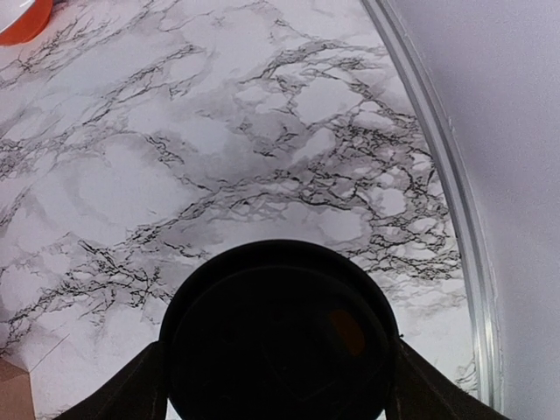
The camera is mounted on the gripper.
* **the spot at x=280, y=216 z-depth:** 8.5 in
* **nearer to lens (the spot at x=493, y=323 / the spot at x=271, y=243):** The spot at x=271, y=243
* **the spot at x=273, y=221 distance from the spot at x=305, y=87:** 4.6 in
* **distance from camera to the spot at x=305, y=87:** 9.3 in
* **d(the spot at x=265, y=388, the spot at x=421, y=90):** 10.5 in
